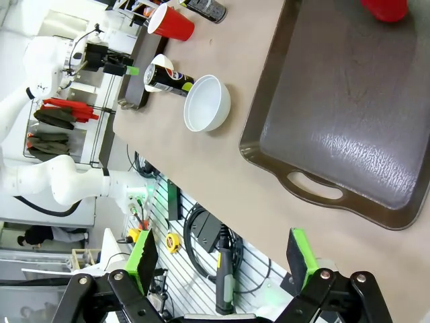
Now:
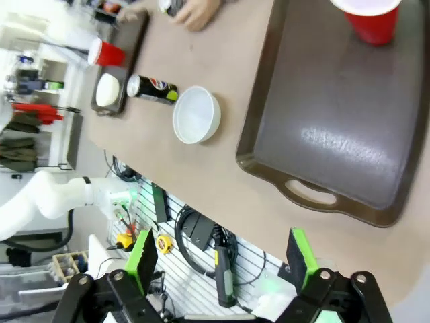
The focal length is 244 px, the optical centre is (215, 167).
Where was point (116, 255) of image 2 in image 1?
[127, 250]
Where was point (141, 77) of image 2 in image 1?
[157, 66]
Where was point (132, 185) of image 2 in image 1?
[149, 181]
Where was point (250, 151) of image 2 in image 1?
[254, 140]
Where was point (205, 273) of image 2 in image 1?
[207, 277]
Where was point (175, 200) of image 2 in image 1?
[188, 198]
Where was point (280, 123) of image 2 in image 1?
[287, 111]
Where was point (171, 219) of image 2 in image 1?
[182, 217]
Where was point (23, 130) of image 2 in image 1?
[58, 125]
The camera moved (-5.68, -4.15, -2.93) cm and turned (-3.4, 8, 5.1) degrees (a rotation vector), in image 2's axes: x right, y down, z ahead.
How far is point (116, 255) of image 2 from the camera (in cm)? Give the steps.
In image 1: (127, 250)
Lens distortion: too large to triangulate
Estimated depth ~ 105.1 cm
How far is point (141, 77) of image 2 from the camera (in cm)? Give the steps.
In image 1: (157, 66)
Lens distortion: too large to triangulate
Estimated depth ~ 49.4 cm
